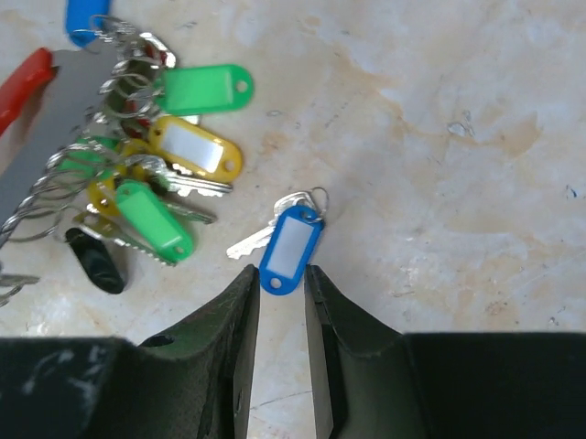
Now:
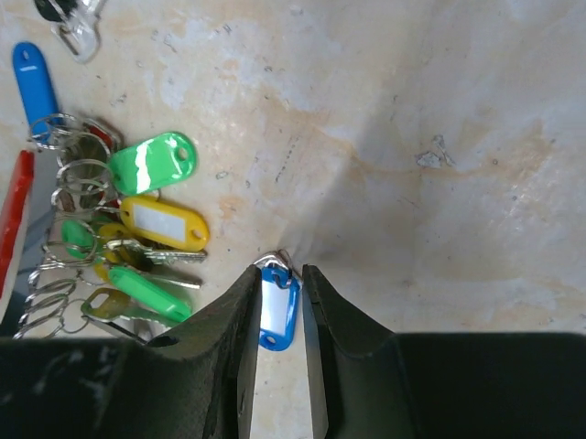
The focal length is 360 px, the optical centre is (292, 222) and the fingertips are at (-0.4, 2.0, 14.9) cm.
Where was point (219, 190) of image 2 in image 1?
[266, 127]
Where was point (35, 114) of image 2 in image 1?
[79, 15]
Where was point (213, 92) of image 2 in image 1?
[289, 40]
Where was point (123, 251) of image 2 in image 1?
[140, 169]
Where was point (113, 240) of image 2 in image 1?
[133, 155]
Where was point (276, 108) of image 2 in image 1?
[344, 65]
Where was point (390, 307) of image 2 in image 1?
[401, 252]
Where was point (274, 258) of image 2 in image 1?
[304, 196]
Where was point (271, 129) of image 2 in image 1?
[334, 81]
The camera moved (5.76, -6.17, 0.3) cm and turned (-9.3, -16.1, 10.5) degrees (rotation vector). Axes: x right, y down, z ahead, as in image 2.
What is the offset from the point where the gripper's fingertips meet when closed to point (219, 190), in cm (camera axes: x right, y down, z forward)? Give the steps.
Same point in image 1: (266, 127)
Lens distortion: small
With the camera's turn undone = (266, 127) rotated by (9.3, 16.1, -10.5) degrees = (345, 57)
Shift in y = 57 - 190 = -133 px
Pixels from centre = 57 - 222 = -165 px
Depth = (focal length * move down - pixels from centre * move ahead) / shift = (360 * (-6.17) - (-165) * 0.3) / (-133) = (-2221.2 - (-49.5)) / (-133) = -2171.7 / (-133) = 16.3 cm
Right of the camera = (x - centre x) * depth / focal length = (219 - 292) * 16.3 / 360 = -3.3 cm
Down from the camera = (y - centre y) * depth / focal length = (190 - 222) * 16.3 / 360 = -1.4 cm
Offset = (right, down, depth) - fingertips = (-3.3, -1.4, 16.3) - (-0.4, 2.0, 14.9) = (-2.9, -3.4, 1.4) cm
Would closing now pinch that exact spot? no
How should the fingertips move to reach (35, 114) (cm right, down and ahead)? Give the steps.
Same point in image 1: (79, 15)
Lens distortion: small
With the camera's turn undone = (79, 15) rotated by (9.3, 16.1, -10.5) degrees = (149, -2)
Shift in y = -2 - 114 = -116 px
Pixels from centre = -2 - 222 = -224 px
Depth = (focal length * move down - pixels from centre * move ahead) / shift = (360 * (-6.17) - (-224) * 0.3) / (-116) = (-2221.2 - (-67.2)) / (-116) = -2154 / (-116) = 18.6 cm
Right of the camera ≈ -13.5 cm
Down from the camera ≈ -5.6 cm
Offset = (right, down, depth) - fingertips = (-13.5, -5.6, 18.6) - (-0.4, 2.0, 14.9) = (-13.1, -7.6, 3.7) cm
Would closing now pinch that exact spot? no
